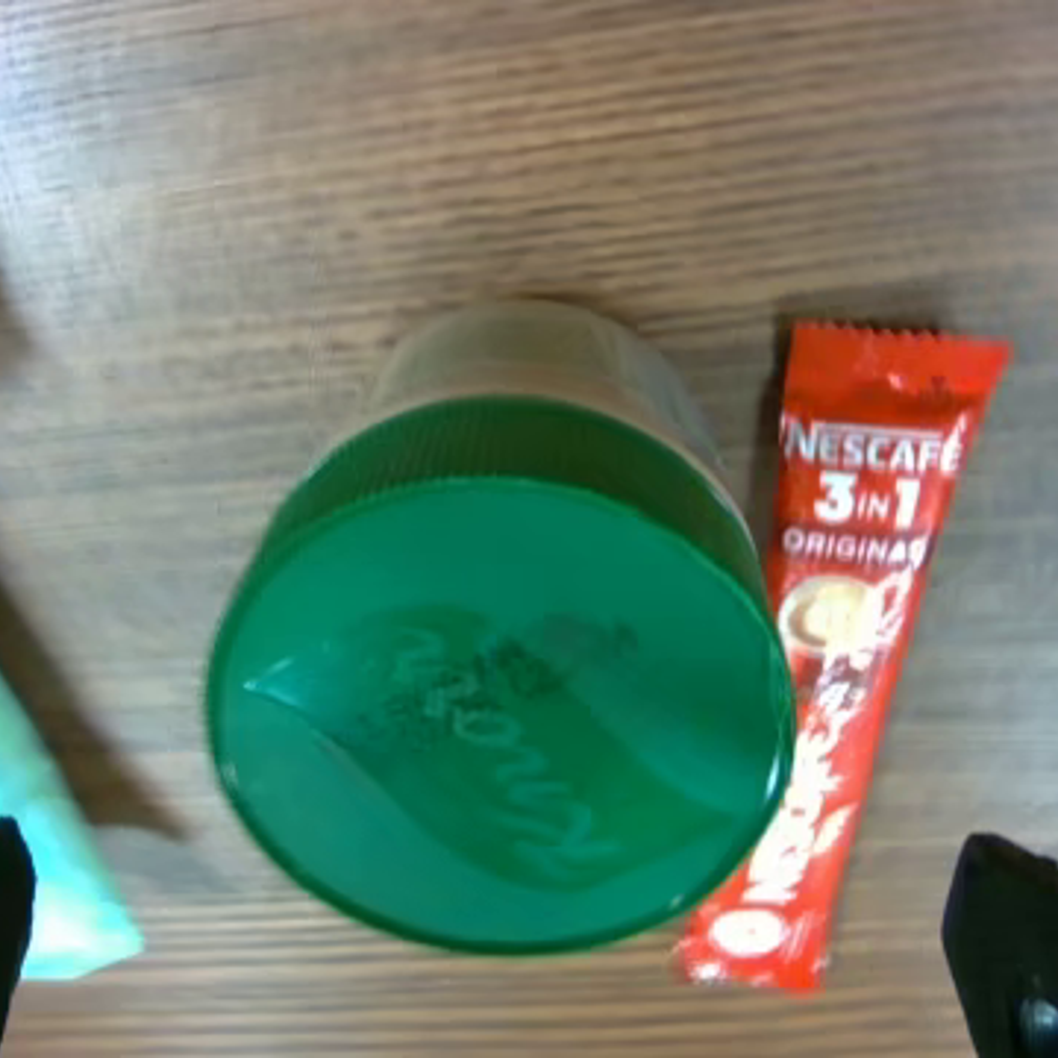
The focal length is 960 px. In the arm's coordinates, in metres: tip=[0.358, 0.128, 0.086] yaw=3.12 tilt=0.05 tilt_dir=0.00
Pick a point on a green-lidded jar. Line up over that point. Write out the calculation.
Green-lidded jar: pixel (501, 677)
Where the gripper would land: (491, 801)
Gap right in the picture ≈ 0.001 m
Gap up in the picture ≈ 0.016 m
Picture right, in the arm's axes = (cos(yaw), sin(yaw)) = (cos(3.12), sin(3.12)) = (-1.000, 0.022)
Picture up, in the arm's axes = (-sin(yaw), cos(yaw)) = (-0.022, -1.000)
Move = gap right × picture right + gap up × picture up = 0.001 × (-1.000, 0.022) + 0.016 × (-0.022, -1.000) = (-0.001, -0.016) m
New position = tip + move = (0.358, 0.128) + (-0.001, -0.016) = (0.357, 0.112) m
Length of the move = √((-0.001)² + (-0.016)²) = 0.016 m
Lined up before the move (within 0.02 m)? 0.016 < 0.02, so yes
